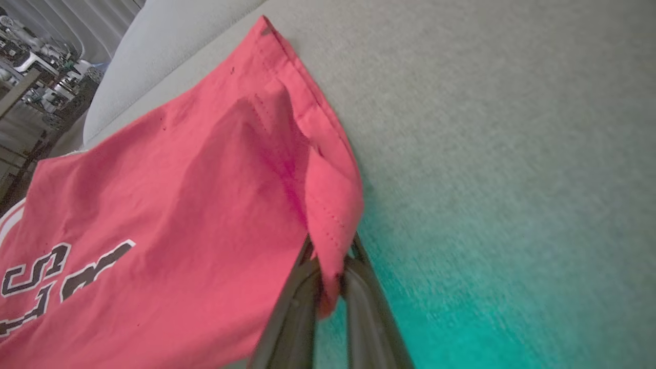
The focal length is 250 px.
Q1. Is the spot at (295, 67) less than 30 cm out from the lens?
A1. yes

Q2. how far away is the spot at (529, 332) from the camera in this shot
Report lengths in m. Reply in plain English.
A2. Measured from the camera, the spot at (529, 332) is 0.08 m away.

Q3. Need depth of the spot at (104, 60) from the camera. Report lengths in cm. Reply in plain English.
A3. The spot at (104, 60) is at a depth of 289 cm.

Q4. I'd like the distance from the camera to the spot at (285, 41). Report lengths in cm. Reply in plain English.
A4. The spot at (285, 41) lies at roughly 20 cm from the camera.

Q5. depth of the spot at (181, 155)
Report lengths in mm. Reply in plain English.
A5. From the lens, the spot at (181, 155) is about 201 mm away.

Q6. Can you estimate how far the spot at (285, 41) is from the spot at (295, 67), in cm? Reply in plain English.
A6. The distance of the spot at (295, 67) from the spot at (285, 41) is about 4 cm.

